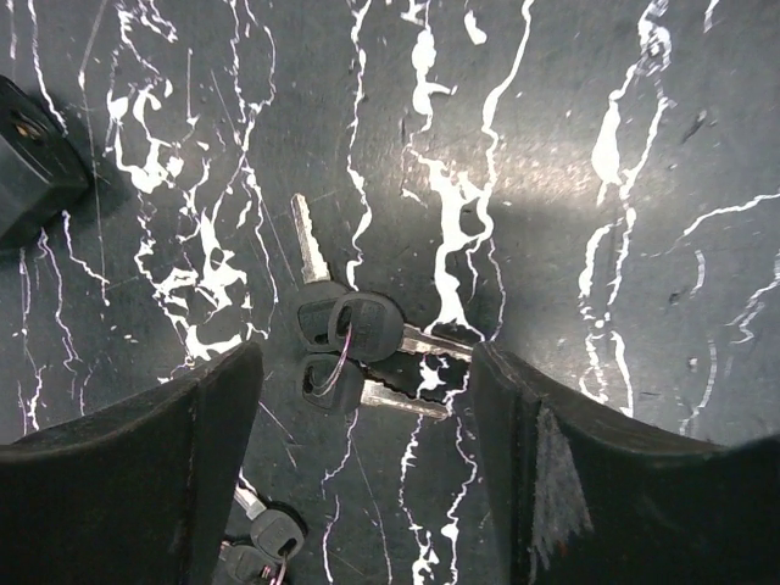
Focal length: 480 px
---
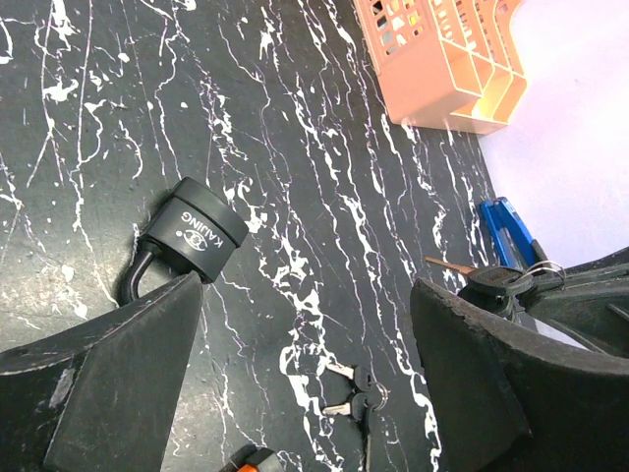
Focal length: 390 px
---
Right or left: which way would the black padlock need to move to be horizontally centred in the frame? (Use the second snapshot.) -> right
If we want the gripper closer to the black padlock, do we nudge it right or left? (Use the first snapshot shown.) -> left
